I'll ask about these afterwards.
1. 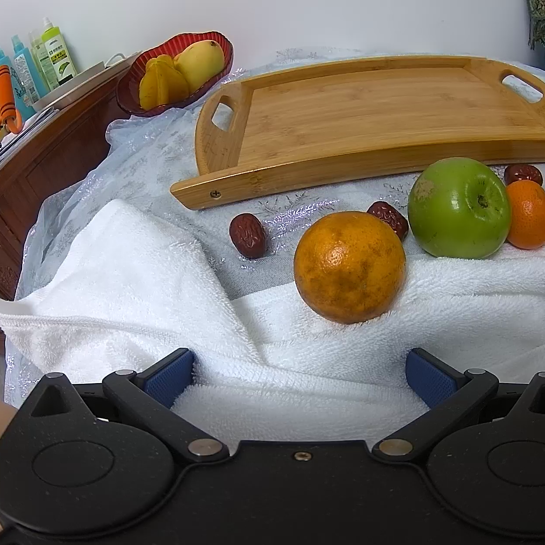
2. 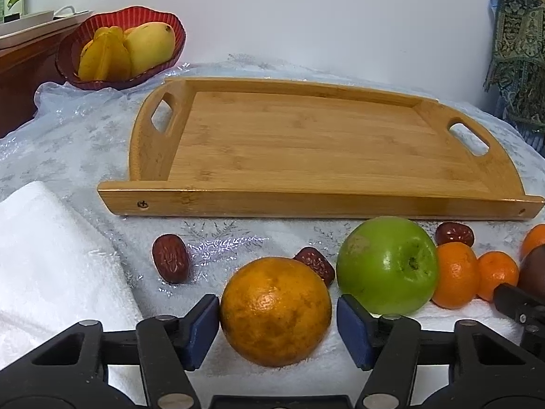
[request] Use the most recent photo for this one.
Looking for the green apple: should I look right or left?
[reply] Right
